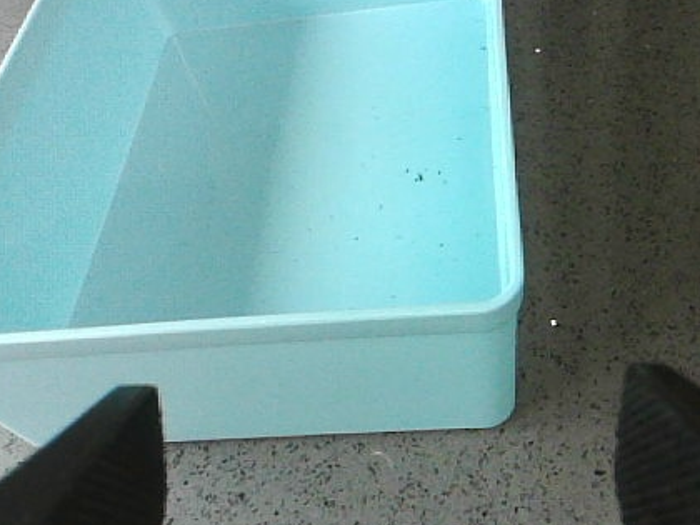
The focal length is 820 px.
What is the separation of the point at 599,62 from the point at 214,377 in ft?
0.955

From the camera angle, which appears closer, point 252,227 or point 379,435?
point 379,435

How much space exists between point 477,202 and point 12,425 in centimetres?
23.3

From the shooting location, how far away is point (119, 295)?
427 millimetres

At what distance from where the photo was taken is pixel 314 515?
1.115 ft

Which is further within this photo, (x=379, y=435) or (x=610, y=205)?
(x=610, y=205)

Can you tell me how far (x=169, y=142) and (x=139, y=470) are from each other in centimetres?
41.1

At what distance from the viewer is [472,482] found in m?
0.332

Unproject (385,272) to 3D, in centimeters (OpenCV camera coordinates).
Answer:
(1.8, 0.5, 39.9)

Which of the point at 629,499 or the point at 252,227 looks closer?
the point at 629,499

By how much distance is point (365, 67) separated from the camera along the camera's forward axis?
49.8cm

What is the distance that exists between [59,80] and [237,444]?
212 millimetres

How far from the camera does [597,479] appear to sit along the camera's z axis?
320mm

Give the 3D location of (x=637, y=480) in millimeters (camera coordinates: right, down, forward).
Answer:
(37, 28, 106)

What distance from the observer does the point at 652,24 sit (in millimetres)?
468

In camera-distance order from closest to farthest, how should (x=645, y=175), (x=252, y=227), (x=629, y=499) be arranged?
(x=629, y=499), (x=645, y=175), (x=252, y=227)

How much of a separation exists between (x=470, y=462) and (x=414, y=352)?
0.081 meters

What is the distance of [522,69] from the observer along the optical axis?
18.49 inches

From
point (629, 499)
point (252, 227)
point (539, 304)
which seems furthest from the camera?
point (252, 227)

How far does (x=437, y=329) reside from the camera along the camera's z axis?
266 millimetres

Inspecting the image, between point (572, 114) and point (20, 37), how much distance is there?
0.285 metres

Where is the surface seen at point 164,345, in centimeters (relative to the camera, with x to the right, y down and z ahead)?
(-6.3, 2.8, 28.9)

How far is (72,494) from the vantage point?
0.085m
